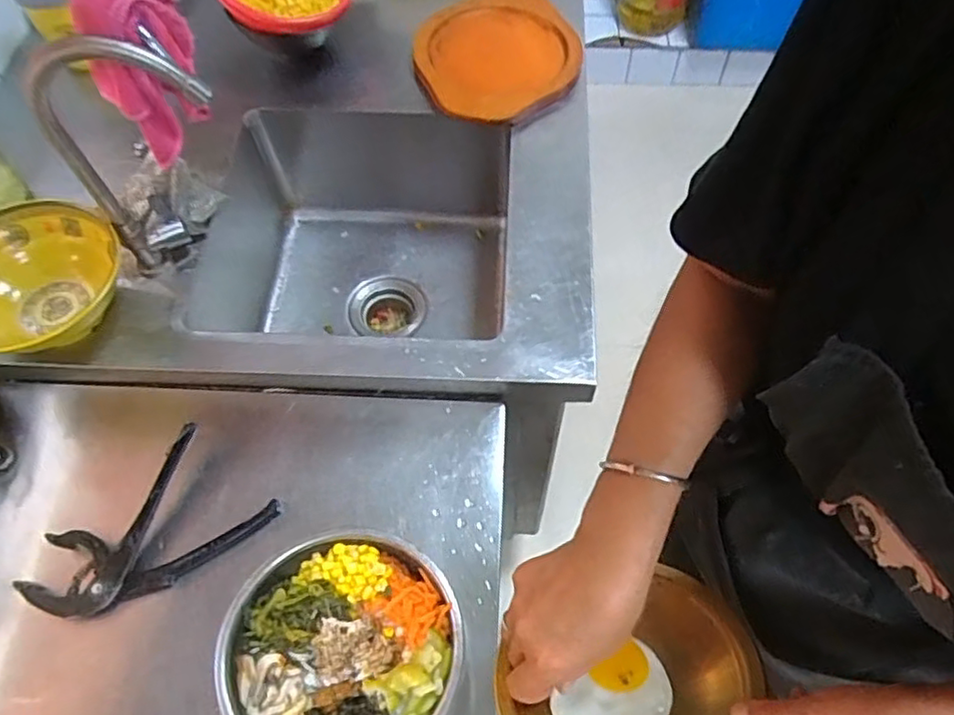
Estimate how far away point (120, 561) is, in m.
0.585
